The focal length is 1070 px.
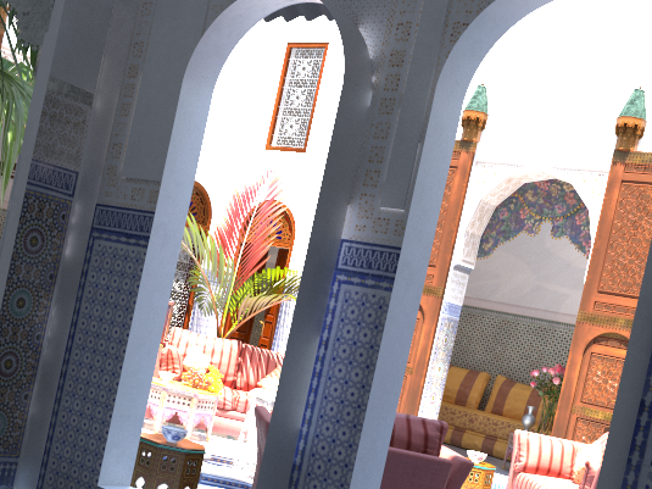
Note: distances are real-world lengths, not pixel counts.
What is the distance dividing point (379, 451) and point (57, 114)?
179 cm

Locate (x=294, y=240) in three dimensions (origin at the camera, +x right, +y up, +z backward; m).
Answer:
(-0.28, 0.03, -9.25)

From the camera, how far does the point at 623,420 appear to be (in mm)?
2529

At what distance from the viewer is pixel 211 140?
933 centimetres

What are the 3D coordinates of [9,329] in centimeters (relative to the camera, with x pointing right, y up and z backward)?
(-115, -31, -378)

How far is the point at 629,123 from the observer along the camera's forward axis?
758 centimetres

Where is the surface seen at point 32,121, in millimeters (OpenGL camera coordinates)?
(-1032, 433, -3716)

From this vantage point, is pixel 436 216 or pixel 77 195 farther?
pixel 77 195

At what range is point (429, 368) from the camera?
8.24m

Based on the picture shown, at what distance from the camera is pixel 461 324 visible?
35.4 feet

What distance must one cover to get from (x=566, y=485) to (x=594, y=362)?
1488 mm

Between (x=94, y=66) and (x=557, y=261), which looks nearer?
(x=94, y=66)

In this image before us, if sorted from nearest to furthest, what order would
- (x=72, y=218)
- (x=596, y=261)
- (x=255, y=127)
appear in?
(x=72, y=218), (x=596, y=261), (x=255, y=127)

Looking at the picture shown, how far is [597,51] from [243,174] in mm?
3273

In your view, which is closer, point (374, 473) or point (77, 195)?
point (374, 473)

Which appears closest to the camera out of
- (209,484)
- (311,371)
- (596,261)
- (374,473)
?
(374,473)

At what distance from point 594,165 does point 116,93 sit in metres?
4.67

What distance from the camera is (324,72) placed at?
9393mm

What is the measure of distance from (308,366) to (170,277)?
67cm

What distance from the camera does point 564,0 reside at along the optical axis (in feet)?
26.8

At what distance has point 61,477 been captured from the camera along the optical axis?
12.2 ft

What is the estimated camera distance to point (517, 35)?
27.4 ft

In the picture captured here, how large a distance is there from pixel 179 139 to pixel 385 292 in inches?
36.4
